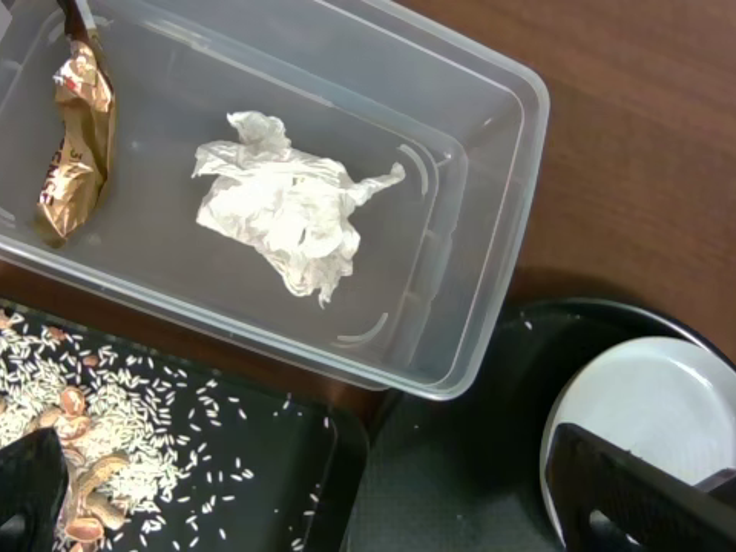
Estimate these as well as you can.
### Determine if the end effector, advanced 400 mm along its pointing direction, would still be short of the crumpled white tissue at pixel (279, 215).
Nope.

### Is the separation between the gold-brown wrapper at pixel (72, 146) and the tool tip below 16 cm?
Nope.

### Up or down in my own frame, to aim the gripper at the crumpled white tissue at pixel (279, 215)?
It's down.

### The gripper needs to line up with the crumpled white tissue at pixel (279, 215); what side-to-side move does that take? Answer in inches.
It's 0.7 in to the left.

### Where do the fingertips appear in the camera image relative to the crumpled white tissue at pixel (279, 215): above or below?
The fingertips appear below the crumpled white tissue at pixel (279, 215) in the camera image.

